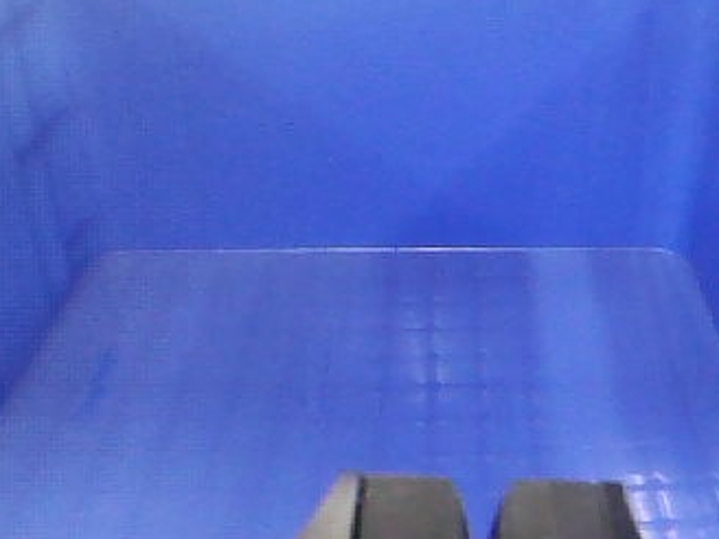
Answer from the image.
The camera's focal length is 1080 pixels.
Please report the distance between the lens and point 505,279. Measure in millimetres.
The camera is separated from point 505,279 by 504 millimetres.
Who's closer to the camera, point 562,452 or point 625,187?
Checking point 562,452 against point 625,187, the one with less depth is point 562,452.
Along the viewing direction, how far away is point 351,77 (millimetres)?
In this image, the depth of point 351,77 is roughly 499 millimetres.
